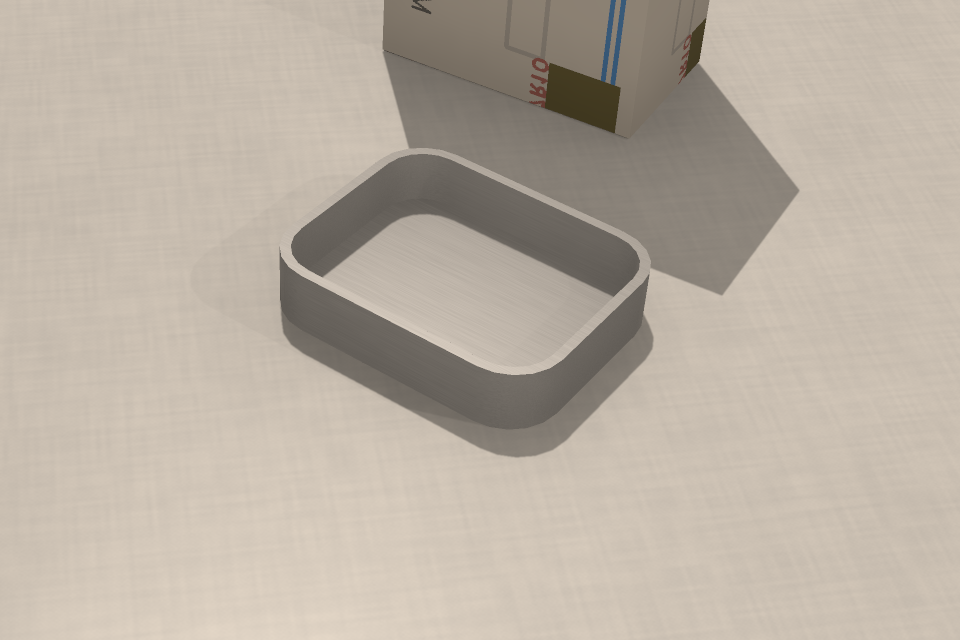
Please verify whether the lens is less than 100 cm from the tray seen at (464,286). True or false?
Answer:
true
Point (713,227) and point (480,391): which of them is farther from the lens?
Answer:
point (713,227)
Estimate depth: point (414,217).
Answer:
55.9 cm
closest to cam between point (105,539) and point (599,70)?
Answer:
point (105,539)
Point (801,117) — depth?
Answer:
62.1 cm
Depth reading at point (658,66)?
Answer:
60.2 cm
